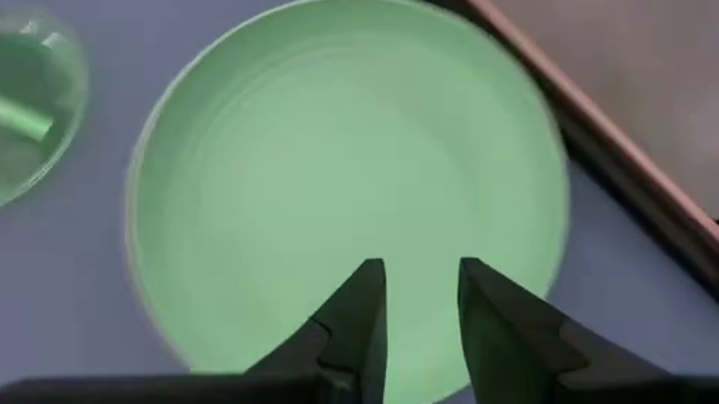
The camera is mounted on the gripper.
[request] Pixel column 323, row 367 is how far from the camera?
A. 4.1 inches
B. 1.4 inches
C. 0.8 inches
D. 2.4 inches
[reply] D.
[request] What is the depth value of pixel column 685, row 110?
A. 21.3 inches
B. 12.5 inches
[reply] B.
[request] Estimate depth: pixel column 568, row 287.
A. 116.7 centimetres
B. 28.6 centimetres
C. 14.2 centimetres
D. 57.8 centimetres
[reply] B.
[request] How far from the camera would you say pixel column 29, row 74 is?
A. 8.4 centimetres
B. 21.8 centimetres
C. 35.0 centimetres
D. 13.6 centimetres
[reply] C.
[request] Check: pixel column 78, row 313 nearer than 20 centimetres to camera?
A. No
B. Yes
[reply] A.
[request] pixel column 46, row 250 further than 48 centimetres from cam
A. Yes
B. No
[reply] B.
